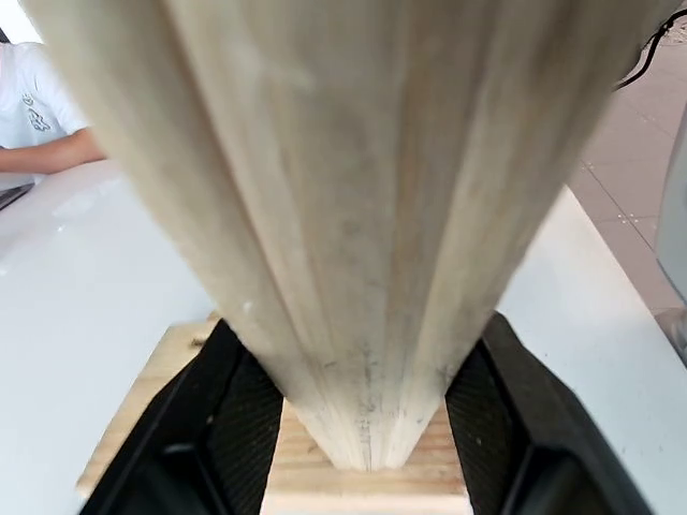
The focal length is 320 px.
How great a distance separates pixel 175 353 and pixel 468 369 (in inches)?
8.40

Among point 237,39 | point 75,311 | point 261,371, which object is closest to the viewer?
point 237,39

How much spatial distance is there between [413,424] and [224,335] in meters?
0.053

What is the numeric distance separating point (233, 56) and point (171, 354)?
0.748 ft

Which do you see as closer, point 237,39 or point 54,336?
point 237,39

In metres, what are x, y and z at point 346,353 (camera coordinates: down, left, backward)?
(0.014, 0.002, -0.062)

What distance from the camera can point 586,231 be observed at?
0.962ft

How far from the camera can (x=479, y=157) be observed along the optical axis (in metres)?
0.042

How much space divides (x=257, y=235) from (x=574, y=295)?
265mm

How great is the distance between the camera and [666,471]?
6.23 inches

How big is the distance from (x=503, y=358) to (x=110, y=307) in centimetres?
38.5

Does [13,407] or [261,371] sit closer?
[261,371]

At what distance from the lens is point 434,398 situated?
77 millimetres

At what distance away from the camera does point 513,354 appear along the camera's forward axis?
61 mm

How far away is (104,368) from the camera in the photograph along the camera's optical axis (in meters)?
0.272

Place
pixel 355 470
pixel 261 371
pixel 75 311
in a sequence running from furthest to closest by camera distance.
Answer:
pixel 75 311 → pixel 355 470 → pixel 261 371

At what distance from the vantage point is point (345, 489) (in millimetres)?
119

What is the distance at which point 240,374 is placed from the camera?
6.1 centimetres

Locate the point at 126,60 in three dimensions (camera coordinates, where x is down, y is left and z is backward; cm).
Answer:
(-2.4, 2.5, -3.6)

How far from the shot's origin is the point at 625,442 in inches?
6.74

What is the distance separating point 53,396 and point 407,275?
13.30 inches

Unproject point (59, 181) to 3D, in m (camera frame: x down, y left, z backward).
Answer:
(-0.193, 0.588, -0.645)

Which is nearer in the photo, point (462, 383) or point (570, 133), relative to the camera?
point (570, 133)
